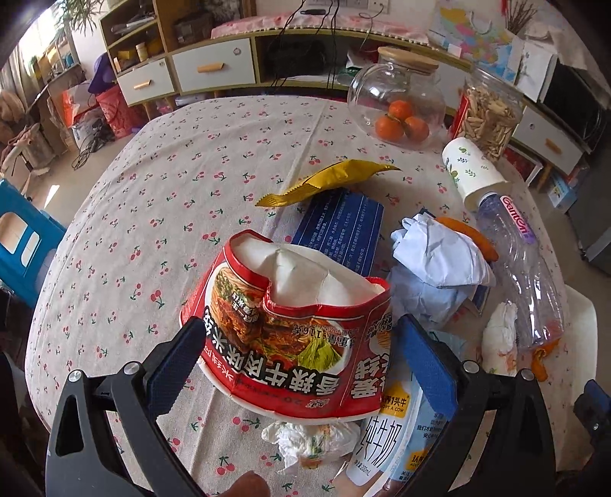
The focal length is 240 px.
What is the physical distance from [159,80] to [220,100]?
747mm

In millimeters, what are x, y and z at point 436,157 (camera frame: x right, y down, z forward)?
(188, -132, 268)

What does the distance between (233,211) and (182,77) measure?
3.109 feet

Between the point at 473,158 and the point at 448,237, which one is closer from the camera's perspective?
the point at 448,237

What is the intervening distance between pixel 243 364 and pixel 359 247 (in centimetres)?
10.3

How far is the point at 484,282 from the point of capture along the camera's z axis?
0.107m

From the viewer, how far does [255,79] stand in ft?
2.298

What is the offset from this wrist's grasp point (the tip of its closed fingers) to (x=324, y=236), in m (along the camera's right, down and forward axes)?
(0.016, -0.046, 0.031)

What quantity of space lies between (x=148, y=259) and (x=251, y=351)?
16.6 centimetres

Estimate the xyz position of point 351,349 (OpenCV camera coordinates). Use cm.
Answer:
(2.3, 4.5, 10.1)

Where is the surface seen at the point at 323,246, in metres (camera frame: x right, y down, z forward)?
(0.015, -0.005, 0.157)

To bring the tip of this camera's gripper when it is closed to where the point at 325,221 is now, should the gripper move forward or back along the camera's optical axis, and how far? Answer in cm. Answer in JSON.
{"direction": "forward", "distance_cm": 3.7}

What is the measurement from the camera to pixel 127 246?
0.683 ft

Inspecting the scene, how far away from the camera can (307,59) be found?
64.4 centimetres

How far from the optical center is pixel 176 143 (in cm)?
29.4

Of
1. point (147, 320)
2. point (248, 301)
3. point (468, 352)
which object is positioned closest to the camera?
point (248, 301)

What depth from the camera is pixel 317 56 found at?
0.638m

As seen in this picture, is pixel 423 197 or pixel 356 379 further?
pixel 423 197

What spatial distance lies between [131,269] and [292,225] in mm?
171

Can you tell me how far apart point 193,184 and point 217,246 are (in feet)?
0.330

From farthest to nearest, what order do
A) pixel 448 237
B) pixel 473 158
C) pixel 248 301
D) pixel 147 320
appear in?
pixel 473 158, pixel 147 320, pixel 448 237, pixel 248 301

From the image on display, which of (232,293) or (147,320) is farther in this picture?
(147,320)

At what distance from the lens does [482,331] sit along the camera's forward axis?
0.155m

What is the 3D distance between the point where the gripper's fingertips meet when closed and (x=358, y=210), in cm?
9.0

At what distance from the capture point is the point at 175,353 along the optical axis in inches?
3.00

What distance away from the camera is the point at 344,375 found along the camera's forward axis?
0.102m

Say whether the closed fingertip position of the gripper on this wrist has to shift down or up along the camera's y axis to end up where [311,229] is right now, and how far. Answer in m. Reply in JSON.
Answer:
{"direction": "up", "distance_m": 0.051}
